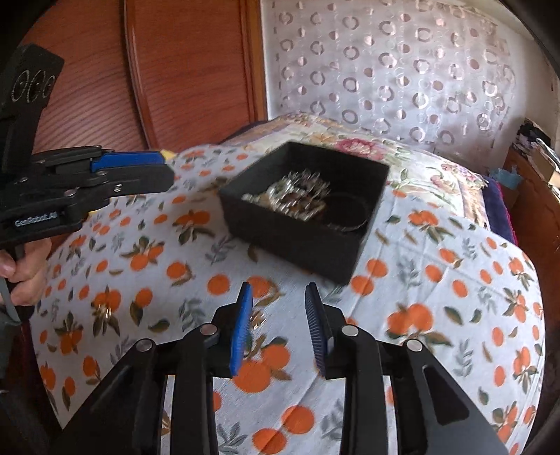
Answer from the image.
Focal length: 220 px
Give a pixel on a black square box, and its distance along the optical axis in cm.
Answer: (290, 238), 16.4 cm
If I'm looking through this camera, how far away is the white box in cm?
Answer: No white box visible
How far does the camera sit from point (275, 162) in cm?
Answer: Approximately 23.8 cm
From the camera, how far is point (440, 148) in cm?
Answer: Approximately 141.4 cm
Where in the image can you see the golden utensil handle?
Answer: Not in view
